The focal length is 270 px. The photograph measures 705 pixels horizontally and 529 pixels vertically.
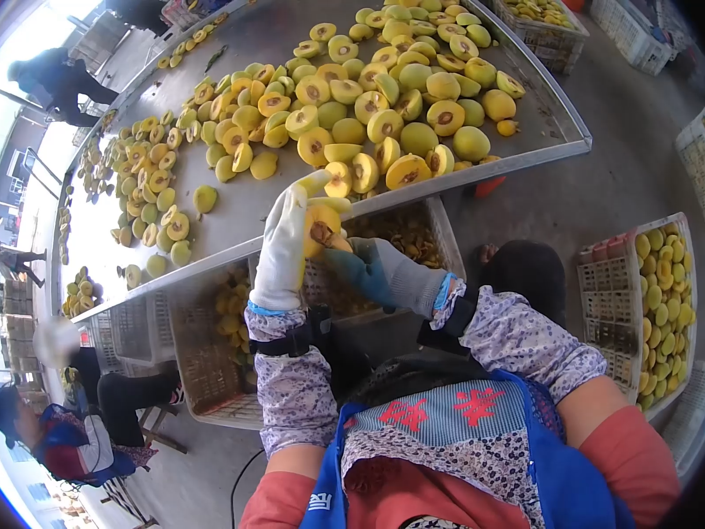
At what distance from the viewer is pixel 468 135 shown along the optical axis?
35.4 centimetres

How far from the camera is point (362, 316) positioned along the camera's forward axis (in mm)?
519

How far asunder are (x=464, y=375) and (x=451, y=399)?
0.082 m

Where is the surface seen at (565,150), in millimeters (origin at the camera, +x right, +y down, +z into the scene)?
(318, -163, 281)

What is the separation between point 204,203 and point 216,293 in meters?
0.433

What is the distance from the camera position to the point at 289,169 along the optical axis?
454 mm

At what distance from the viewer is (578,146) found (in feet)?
0.894

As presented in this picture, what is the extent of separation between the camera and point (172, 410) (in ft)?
3.075

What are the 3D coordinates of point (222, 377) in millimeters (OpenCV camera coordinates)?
(-438, 388, 789)

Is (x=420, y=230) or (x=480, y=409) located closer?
(x=480, y=409)

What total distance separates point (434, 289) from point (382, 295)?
0.057 meters

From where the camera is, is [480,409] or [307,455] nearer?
[480,409]

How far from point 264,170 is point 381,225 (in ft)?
1.164

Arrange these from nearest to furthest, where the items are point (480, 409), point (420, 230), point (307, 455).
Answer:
point (480, 409)
point (307, 455)
point (420, 230)

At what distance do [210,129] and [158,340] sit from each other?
2.227ft

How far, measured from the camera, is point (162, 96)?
2.103ft

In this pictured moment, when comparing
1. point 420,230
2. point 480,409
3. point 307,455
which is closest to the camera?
point 480,409

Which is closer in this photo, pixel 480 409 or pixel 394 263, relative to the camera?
pixel 480 409

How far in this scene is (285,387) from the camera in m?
0.292

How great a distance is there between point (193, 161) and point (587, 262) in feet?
3.432

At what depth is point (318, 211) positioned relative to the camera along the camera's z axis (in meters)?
0.314

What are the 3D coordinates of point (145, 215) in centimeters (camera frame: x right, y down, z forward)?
(-51.7, -11.8, 52.6)

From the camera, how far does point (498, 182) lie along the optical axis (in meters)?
0.651
